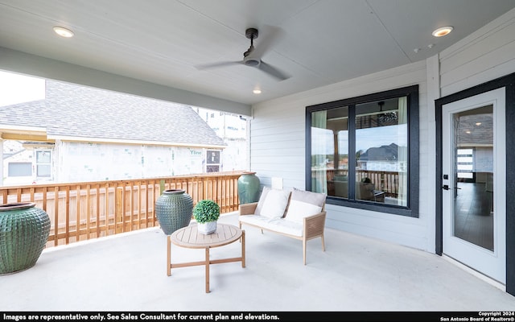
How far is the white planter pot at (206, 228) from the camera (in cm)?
270.7
